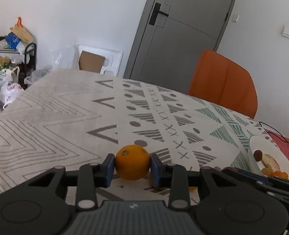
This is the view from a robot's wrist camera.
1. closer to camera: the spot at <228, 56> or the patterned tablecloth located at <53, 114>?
The patterned tablecloth located at <53, 114>.
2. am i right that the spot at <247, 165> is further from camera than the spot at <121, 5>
No.
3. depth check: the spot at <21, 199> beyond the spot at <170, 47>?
No.
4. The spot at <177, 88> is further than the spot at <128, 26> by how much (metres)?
0.42 m.
